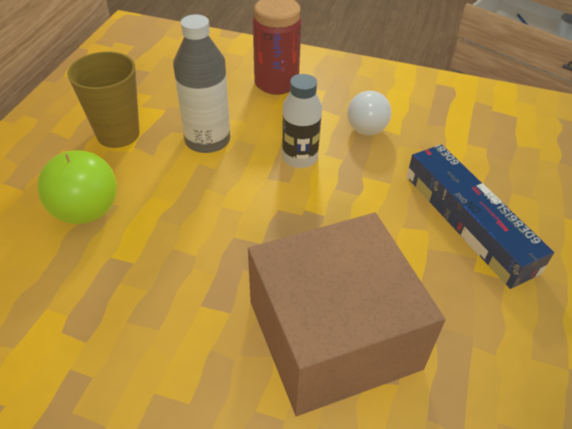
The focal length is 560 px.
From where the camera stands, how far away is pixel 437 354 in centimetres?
52.5

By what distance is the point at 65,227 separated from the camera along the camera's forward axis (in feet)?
2.036

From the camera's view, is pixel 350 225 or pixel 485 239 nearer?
pixel 350 225

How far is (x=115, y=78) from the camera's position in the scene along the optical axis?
70.3 cm

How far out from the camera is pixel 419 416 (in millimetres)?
485

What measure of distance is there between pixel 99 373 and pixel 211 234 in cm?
18.7

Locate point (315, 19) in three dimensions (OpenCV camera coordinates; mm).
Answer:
(116, -761, 2185)

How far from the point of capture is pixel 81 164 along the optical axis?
0.583 metres

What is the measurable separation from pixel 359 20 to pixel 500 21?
75.3cm

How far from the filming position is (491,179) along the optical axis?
68.7 cm

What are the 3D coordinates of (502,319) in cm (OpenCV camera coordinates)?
(21.4, 10.3, 55.2)

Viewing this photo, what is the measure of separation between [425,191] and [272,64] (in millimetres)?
268

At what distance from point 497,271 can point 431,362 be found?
13.3 centimetres

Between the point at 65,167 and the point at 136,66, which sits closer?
the point at 65,167

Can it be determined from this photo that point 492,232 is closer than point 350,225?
No

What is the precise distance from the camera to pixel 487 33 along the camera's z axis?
158.1cm

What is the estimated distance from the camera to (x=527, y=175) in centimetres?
69.2
